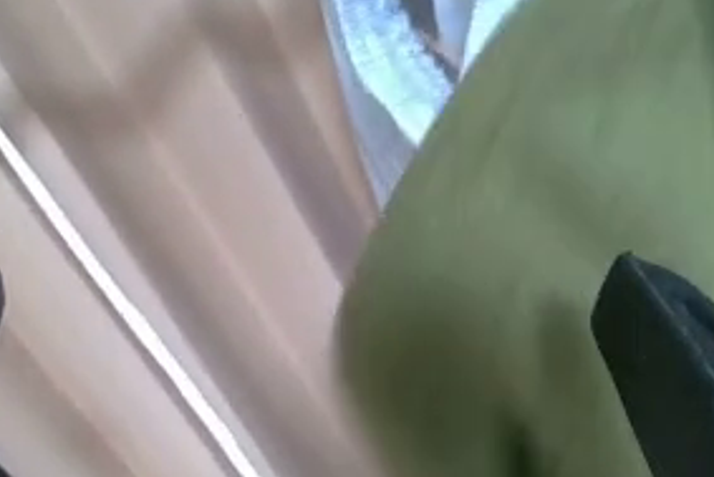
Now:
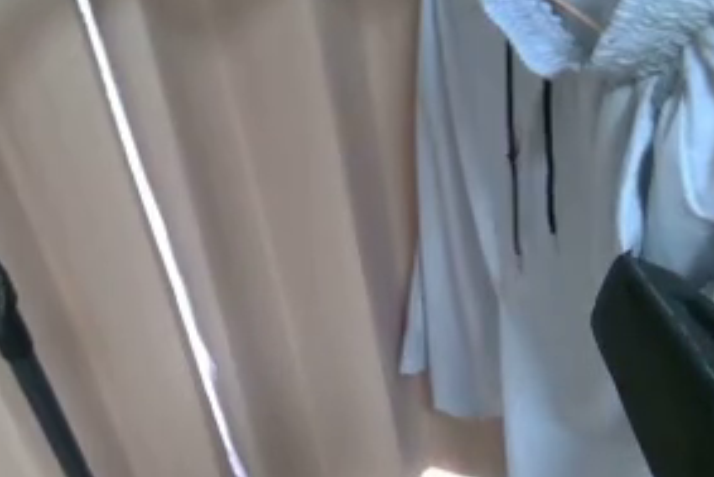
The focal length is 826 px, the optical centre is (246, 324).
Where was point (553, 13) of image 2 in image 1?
[435, 66]
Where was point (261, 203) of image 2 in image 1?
[237, 271]
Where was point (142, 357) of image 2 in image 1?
[162, 439]
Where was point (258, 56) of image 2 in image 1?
[192, 141]
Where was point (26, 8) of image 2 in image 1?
out of view
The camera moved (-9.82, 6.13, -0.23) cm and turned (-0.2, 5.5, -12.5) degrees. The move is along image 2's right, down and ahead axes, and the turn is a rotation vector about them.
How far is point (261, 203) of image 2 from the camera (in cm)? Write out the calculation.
In image 1: (237, 271)
Lens distortion: small
Corrected for the turn = (237, 271) rotated by (0.2, -5.5, 12.5) degrees = (170, 259)
Disparity in x = 170 - 261 = -91 px
Pixels from centre = 170 - 246 = -76 px
Depth = (focal length * move right - pixels from centre * move ahead) / disparity = (826 * (-9.82) - (-76) * (-0.23)) / (-91) = (-8111.32 - 17.48) / (-91) = -8128.8 / (-91) = 89.3 cm
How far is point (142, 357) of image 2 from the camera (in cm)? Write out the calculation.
In image 1: (162, 439)
Lens distortion: small
Corrected for the turn = (162, 439) rotated by (0.2, -5.5, 12.5) degrees = (58, 408)
Disparity in x = 58 - 142 = -84 px
Pixels from centre = 58 - 246 = -188 px
Depth = (focal length * move right - pixels from centre * move ahead) / disparity = (826 * (-9.82) - (-188) * (-0.23)) / (-84) = (-8111.32 - 43.24) / (-84) = -8154.56 / (-84) = 97.1 cm
